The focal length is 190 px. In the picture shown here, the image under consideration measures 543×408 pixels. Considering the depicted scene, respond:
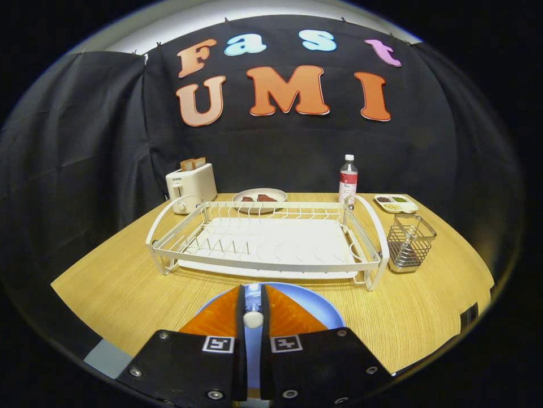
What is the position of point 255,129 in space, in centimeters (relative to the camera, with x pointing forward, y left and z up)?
(76.3, 6.1, 38.0)

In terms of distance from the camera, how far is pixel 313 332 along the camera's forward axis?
67 mm

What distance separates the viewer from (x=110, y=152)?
568 millimetres

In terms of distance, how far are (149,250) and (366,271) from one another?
377mm

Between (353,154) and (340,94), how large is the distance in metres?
0.318

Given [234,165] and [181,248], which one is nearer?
[181,248]

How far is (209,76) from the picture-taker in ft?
2.171

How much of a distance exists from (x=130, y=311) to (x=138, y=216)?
735mm

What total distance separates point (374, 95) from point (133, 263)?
112.0 cm

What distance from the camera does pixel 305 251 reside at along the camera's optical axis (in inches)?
14.51

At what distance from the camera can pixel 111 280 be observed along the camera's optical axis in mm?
242

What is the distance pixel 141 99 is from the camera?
647 millimetres

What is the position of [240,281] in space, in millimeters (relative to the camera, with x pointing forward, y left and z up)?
(286, 50, -150)

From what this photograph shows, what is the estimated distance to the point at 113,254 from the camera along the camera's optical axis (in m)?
0.331

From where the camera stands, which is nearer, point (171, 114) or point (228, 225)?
point (228, 225)

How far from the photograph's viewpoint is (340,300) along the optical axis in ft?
0.744

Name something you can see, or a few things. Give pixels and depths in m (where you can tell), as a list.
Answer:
- spoon (253, 321)
- blue plate (319, 306)
- toaster (191, 184): 0.543 m
- table (121, 289): 0.226 m
- white dish rack (264, 241): 0.410 m
- wire basket (410, 242)

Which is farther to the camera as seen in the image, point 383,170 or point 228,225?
point 383,170
